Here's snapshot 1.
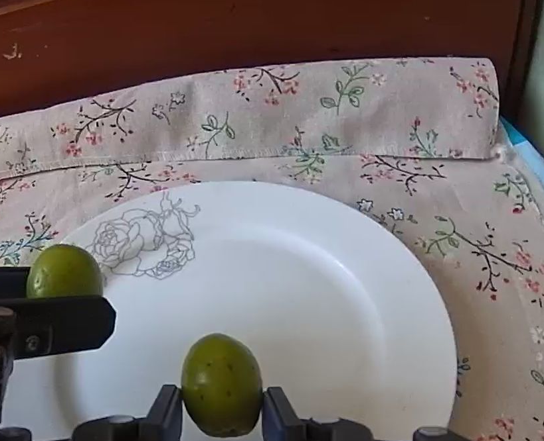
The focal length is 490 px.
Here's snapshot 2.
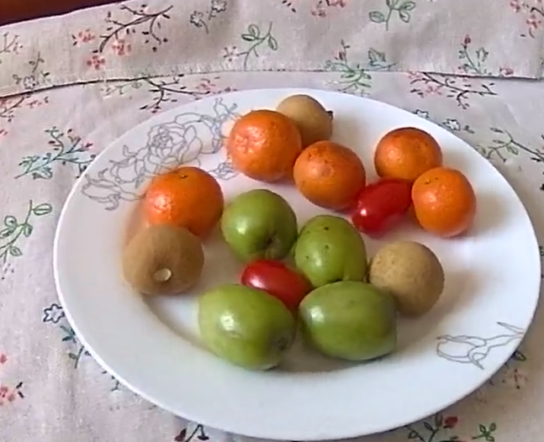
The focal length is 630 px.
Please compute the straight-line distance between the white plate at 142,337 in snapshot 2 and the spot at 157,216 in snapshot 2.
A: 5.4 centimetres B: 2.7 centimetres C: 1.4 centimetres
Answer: A
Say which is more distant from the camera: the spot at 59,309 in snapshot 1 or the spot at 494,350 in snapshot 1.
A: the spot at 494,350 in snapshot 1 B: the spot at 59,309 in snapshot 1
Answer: A
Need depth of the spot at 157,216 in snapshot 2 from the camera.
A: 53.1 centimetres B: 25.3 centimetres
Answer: B
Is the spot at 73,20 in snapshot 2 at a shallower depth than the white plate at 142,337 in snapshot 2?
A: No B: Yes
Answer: A
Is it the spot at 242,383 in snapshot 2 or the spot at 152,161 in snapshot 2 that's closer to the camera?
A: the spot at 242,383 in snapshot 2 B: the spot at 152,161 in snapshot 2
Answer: A
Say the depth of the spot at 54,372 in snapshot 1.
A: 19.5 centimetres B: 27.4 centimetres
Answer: A
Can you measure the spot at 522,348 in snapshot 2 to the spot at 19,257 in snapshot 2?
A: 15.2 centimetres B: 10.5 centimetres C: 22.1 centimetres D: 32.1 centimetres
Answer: C
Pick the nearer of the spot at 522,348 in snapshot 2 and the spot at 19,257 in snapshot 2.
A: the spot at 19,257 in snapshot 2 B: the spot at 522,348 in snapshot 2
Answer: B
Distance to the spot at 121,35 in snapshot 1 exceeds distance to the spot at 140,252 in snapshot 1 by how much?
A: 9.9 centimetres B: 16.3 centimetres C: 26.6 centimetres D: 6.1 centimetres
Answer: D
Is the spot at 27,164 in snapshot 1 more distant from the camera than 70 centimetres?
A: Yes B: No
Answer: B
